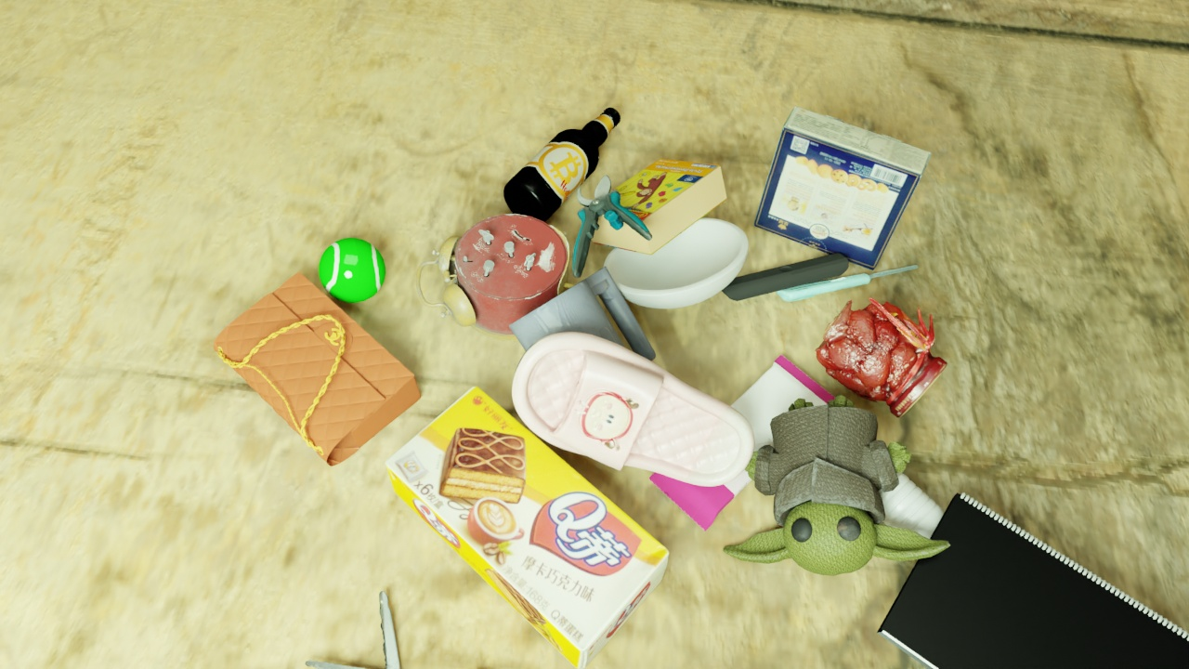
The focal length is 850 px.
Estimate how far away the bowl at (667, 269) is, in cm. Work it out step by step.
Edge pixels: (618, 287), (748, 242)
Real size parallel to the image plane ≈ 14.2 cm
Size in pixels = √((748 − 618)² + (287 − 242)²) = 138 px
Depth = focal length × real size / size in pixels = 850 × 14.2 / 138 = 87.5 cm
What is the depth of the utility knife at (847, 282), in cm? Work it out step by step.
Edge pixels: (779, 297), (917, 265)
Real size parallel to the image plane ≈ 15.2 cm
Size in pixels = √((917 − 779)² + (297 − 265)²) = 142 px
Depth = focal length × real size / size in pixels = 850 × 15.2 / 142 = 91.0 cm
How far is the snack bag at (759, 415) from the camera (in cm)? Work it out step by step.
Edge pixels: (803, 371), (676, 504)
Real size parallel to the image plane ≈ 17.4 cm
Size in pixels = √((803 − 676)² + (504 − 371)²) = 184 px
Depth = focal length × real size / size in pixels = 850 × 17.4 / 184 = 80.4 cm
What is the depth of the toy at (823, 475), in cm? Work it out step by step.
Edge pixels: (724, 547), (948, 547)
Real size parallel to the image plane ≈ 19.2 cm
Size in pixels = 948 − 724 = 224 px
Depth = focal length × real size / size in pixels = 850 × 19.2 / 224 = 72.9 cm
